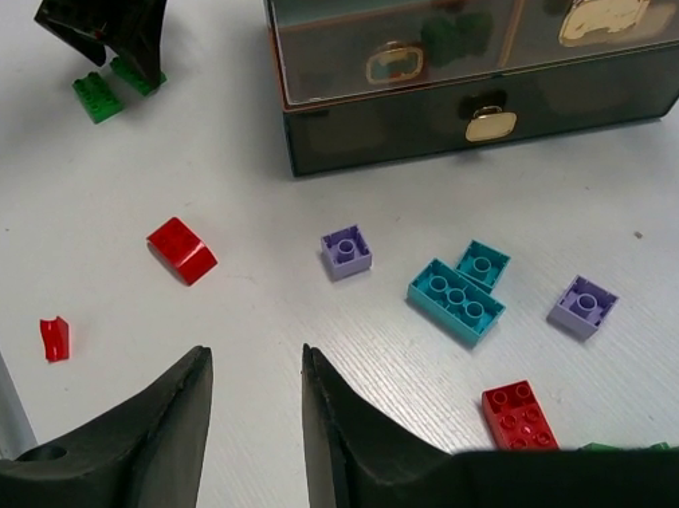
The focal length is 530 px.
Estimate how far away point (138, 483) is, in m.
0.07
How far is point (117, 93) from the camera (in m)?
0.56
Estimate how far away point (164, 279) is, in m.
0.45
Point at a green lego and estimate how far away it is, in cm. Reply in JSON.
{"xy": [99, 102], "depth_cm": 54.8}
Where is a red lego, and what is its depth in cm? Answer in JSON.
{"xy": [511, 408], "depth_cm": 35.3}
